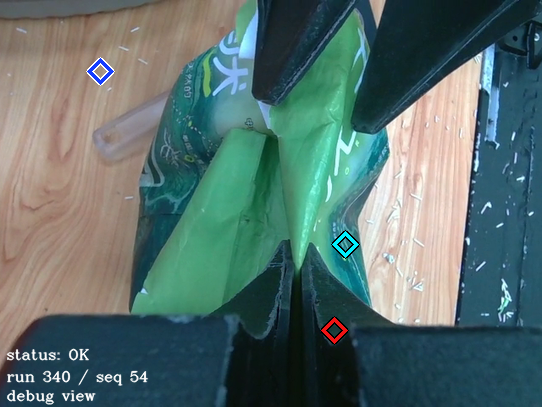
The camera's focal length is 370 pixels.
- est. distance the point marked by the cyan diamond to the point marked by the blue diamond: 24.4 cm.
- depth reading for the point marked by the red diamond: 6.8 cm.
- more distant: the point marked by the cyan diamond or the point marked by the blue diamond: The point marked by the blue diamond.
